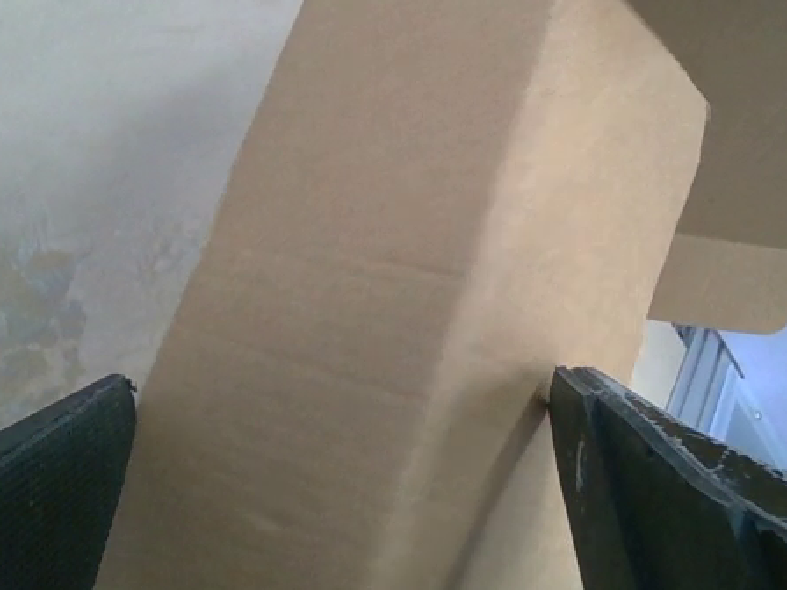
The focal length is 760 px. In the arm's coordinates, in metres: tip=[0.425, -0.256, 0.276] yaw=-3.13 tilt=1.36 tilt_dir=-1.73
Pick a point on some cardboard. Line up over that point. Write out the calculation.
Cardboard: pixel (487, 204)
Spot straight below the gripper: (352, 379)
Error right in the image: about 0.003 m
Error up in the image: about 0.026 m
Image right, in the arm's axes = (cos(yaw), sin(yaw)) = (cos(-3.13), sin(-3.13)) = (-1.000, -0.012)
Image up, in the arm's axes = (-sin(yaw), cos(yaw)) = (0.012, -1.000)
Move = error right * image right + error up * image up = 0.003 * (-1.000, -0.012) + 0.026 * (0.012, -1.000) = (-0.003, -0.026) m
New position = tip + move = (0.425, -0.256) + (-0.003, -0.026) = (0.422, -0.282) m
Distance to move = sqrt((-0.003)^2 + (-0.026)^2) = 0.026 m
Lined up already (within 0.02 m)? 0.026 >= 0.02, so no
